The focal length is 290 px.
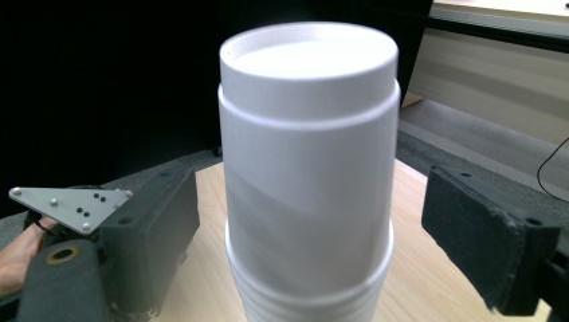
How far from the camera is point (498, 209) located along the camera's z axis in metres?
0.07

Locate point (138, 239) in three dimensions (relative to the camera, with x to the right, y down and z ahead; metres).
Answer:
(-0.032, 0.018, 0.064)

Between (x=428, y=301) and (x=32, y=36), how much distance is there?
3.386ft

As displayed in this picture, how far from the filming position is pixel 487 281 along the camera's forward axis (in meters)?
0.07

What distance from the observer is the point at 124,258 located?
0.07 meters

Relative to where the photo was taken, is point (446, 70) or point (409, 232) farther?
point (446, 70)

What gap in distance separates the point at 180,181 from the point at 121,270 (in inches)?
1.08

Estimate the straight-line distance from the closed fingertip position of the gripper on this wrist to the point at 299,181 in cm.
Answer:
1.7

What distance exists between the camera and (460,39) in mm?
1438

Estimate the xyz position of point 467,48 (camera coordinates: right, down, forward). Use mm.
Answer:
(905, -550, 1426)

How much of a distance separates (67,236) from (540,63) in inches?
65.74

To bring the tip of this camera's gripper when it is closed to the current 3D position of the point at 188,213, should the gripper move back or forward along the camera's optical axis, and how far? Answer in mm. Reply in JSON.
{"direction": "back", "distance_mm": 22}

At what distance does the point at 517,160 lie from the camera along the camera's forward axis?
1533 millimetres

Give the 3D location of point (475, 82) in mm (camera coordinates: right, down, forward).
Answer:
(957, -390, 1445)

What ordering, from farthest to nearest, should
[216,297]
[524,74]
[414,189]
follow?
[524,74] > [414,189] > [216,297]

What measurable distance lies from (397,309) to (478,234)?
0.32m

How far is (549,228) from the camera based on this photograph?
63 mm

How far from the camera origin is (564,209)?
51.78 inches

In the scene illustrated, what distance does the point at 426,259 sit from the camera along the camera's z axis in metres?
0.40

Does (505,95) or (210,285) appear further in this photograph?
(505,95)

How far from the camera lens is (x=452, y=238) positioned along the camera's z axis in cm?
8.7

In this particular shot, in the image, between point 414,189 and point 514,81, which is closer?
point 414,189

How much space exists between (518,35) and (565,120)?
1.796ft

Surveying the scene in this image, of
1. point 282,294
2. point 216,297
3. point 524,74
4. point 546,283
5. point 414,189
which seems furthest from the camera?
point 524,74

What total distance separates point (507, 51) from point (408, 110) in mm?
822

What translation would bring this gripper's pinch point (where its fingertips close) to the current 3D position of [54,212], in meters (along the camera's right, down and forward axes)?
(-0.202, 0.037, 0.131)

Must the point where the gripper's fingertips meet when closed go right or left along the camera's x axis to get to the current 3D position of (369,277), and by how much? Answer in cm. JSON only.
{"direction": "right", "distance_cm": 3.0}
